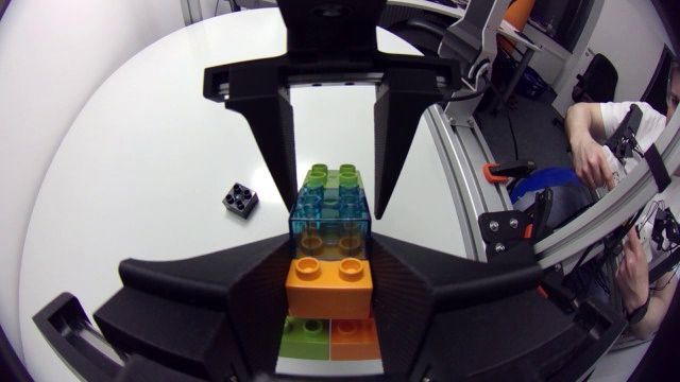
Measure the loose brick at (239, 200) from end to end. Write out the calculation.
Physical size ≈ 3.6 cm
Edge pixels: (232, 212), (249, 187)
Size in the image = √((249 - 232)² + (212 - 187)²) = 30 px
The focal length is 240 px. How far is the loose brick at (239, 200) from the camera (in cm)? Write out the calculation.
Distance = focal length × physical size / size in the image = 240 × 3.6 / 30 = 28.8 cm
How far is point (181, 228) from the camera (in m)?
0.26
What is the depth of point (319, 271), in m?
0.09
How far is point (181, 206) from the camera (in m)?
0.28
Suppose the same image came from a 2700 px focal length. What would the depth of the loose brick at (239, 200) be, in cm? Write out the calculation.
Distance = focal length × physical size / size in the image = 2700 × 3.6 / 30 = 324.0 cm
